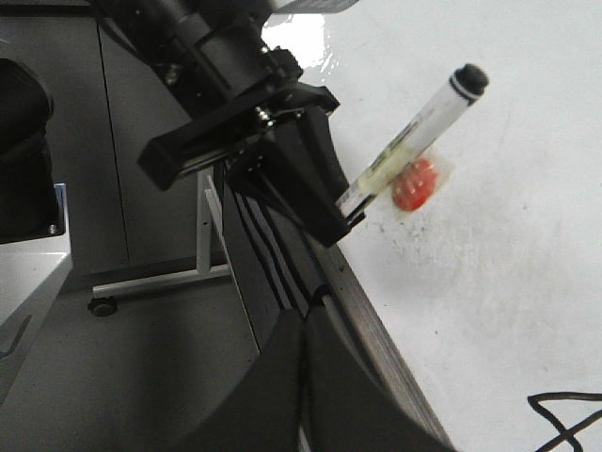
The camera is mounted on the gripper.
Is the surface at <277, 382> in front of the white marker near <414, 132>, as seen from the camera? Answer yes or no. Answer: Yes
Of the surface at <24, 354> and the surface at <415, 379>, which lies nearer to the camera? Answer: The surface at <415, 379>
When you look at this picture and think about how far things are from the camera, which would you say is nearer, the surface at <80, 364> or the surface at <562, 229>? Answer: The surface at <562, 229>
